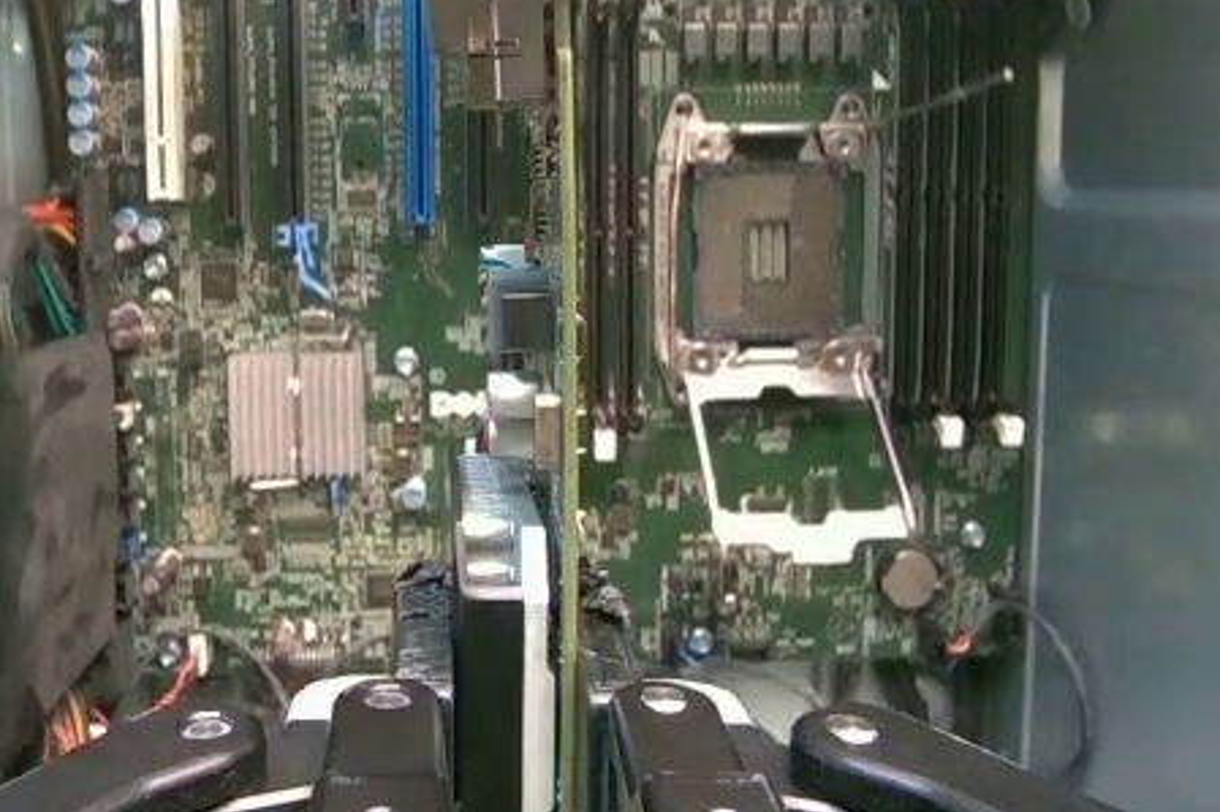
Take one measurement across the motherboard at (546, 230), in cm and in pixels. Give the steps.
Physical size ~ 31.0 cm
Opposite edges: (96, 266), (1028, 192)
Apparent size = sqrt((1028 - 96)**2 + (266 - 192)**2) = 935 px
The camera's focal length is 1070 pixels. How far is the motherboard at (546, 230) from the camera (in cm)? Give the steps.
Depth = focal length * physical size / apparent size = 1070 * 31.0 / 935 = 35.5 cm
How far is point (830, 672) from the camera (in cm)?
38.4
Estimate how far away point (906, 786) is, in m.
0.091
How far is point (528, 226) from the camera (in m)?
0.350
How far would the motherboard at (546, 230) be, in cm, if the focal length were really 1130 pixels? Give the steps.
Depth = focal length * physical size / apparent size = 1130 * 31.0 / 935 = 37.5 cm
